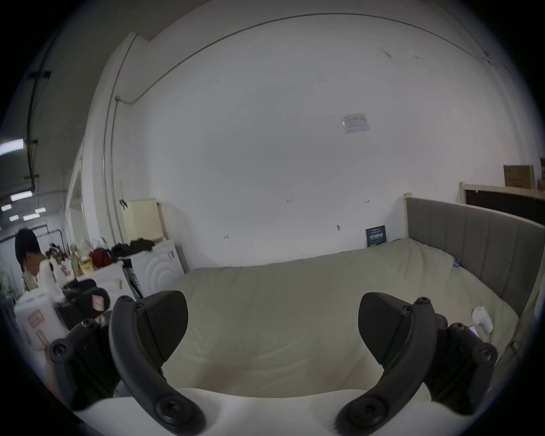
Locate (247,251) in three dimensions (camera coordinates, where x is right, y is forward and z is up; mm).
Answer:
(-229, 1419, -295)

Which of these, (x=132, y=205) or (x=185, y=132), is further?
(x=185, y=132)

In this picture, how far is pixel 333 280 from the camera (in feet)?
2.67

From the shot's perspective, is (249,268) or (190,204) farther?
(190,204)

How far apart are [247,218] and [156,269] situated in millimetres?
983

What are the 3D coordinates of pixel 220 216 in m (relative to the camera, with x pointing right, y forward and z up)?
(-0.474, 1.433, 0.014)

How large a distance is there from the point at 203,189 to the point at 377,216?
1551 mm

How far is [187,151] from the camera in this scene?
142.2cm

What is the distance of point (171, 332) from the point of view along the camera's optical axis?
60 mm

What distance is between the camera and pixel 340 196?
1.17m

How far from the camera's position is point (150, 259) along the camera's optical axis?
1.14 metres

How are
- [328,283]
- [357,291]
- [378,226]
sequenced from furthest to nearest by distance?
[378,226], [328,283], [357,291]

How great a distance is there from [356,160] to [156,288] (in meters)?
2.01

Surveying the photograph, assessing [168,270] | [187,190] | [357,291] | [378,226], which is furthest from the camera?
[187,190]

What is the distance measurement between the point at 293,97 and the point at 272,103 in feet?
0.61

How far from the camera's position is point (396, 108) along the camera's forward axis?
35.48 inches

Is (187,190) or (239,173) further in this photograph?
(187,190)

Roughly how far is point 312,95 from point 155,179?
1908 mm

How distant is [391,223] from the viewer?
3.581 feet

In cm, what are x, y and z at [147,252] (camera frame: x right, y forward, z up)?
(-110.8, 113.0, -30.3)

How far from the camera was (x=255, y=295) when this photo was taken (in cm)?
83.9

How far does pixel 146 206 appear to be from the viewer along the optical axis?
1382 mm

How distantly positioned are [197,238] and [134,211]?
74.2 cm
